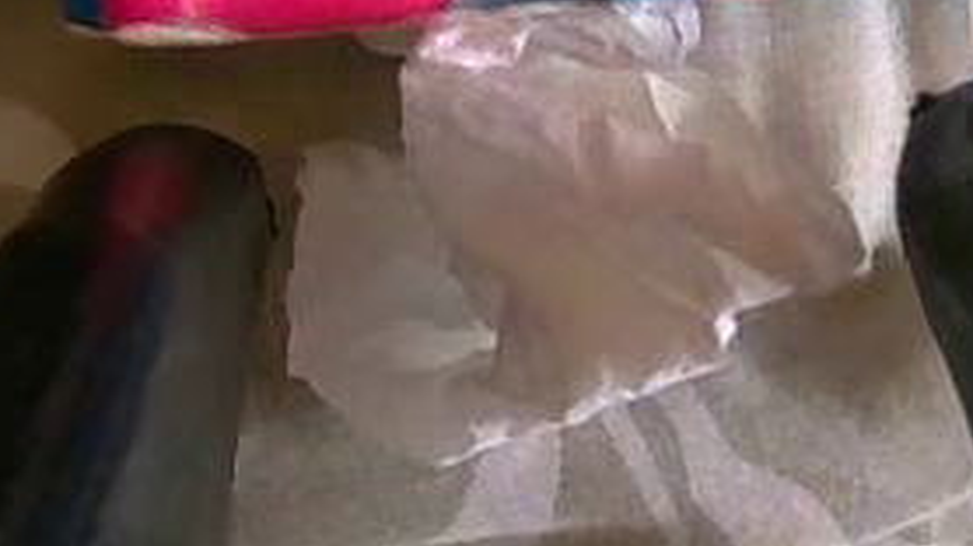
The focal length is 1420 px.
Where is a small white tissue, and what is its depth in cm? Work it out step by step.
Position in the image: (526, 110)
Endpoints: (301, 376), (732, 95)
Size in the image = sqrt((732 - 301)**2 + (376 - 95)**2) = 515 px
Real size ~ 4.0 cm
Depth = focal length * real size / size in the image = 1420 * 4.0 / 515 = 11.0 cm
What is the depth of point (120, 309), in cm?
7.4
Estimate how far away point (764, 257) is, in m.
0.109
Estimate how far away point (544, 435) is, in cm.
12.4
